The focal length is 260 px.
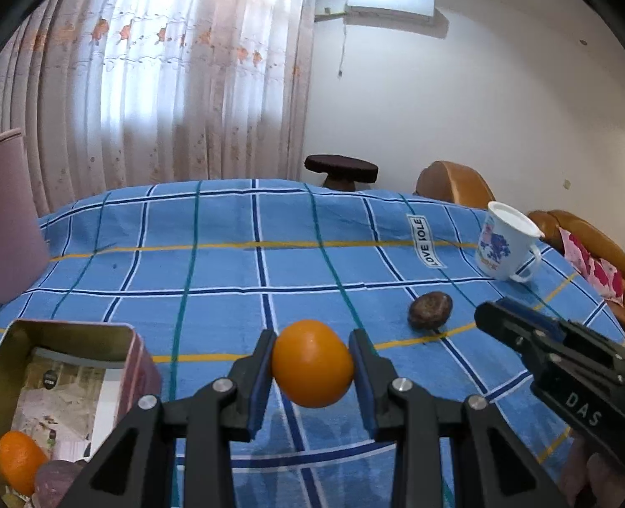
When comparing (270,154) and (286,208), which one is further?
(270,154)

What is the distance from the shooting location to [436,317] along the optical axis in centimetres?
20.1

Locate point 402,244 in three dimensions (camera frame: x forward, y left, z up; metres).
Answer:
(0.343, -0.126, 0.015)

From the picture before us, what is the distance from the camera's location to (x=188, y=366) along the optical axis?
0.157 metres

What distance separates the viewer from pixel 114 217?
27.6 cm

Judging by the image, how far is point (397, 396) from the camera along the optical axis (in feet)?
0.227

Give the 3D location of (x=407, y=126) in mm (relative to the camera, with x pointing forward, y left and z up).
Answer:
(2057, -877, 1197)

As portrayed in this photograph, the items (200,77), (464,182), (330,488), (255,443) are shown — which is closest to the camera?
(330,488)

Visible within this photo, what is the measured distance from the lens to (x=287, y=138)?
2.051 metres

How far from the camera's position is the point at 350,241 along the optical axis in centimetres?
33.1

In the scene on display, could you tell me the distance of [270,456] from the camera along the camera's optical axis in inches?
4.35

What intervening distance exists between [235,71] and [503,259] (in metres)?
1.626

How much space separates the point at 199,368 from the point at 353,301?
15.3 cm

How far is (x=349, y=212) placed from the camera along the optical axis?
0.338m

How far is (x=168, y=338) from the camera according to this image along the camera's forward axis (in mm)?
174

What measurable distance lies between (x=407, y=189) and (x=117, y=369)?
254.0 cm

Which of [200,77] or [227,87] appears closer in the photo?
[200,77]

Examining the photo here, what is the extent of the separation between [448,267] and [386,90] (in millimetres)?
2301

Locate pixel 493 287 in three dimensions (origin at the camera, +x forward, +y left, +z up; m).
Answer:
(0.295, -0.257, -0.043)

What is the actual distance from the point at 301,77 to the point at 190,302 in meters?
2.351

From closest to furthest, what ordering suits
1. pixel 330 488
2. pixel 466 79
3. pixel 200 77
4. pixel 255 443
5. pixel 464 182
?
pixel 330 488
pixel 255 443
pixel 200 77
pixel 464 182
pixel 466 79

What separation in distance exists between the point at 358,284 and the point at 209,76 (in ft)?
4.486

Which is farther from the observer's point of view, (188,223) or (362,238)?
(362,238)
